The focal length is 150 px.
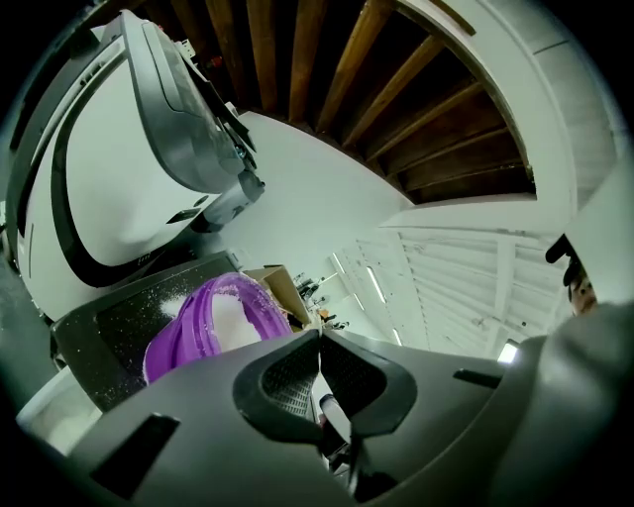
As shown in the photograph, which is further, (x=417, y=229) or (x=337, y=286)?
(x=337, y=286)

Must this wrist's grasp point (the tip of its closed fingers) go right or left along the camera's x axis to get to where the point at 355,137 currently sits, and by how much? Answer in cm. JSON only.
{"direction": "right", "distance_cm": 34.6}

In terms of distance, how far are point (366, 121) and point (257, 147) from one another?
957 millimetres

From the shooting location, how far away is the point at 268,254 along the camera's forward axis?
141.6 cm

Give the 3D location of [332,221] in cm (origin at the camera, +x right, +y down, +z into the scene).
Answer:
(17.1, -35.6, 144.9)

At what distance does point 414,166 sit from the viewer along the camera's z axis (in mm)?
1143

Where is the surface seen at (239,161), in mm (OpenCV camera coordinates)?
(-216, -272, 357)

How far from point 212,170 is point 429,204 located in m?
1.779

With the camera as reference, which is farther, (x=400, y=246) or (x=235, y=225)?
(x=400, y=246)

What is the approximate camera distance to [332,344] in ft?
0.297

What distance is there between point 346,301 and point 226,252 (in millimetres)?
6246

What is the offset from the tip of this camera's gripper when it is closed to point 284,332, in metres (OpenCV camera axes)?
(-0.058, 0.071, 0.119)

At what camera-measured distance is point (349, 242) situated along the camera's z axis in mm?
1550

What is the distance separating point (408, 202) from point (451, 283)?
4.322 feet

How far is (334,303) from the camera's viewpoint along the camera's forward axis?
629.7cm

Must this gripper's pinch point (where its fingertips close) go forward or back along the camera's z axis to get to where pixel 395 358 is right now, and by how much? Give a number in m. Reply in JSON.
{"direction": "back", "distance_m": 0.051}

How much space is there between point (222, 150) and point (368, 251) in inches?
146.62

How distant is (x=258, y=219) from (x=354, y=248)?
329.0 centimetres

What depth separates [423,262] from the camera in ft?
6.739

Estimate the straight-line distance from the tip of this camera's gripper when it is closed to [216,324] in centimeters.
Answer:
16.5

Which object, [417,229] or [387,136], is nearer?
[387,136]

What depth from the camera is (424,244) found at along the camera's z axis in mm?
1852

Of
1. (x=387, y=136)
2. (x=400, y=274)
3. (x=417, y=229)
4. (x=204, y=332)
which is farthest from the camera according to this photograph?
(x=400, y=274)

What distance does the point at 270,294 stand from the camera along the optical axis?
3.301 ft

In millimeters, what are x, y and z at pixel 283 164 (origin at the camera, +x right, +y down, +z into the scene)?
(-286, -847, 1227)

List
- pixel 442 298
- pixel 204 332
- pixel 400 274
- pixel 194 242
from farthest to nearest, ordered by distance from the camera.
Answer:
pixel 400 274 → pixel 442 298 → pixel 194 242 → pixel 204 332

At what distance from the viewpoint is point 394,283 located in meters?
3.233
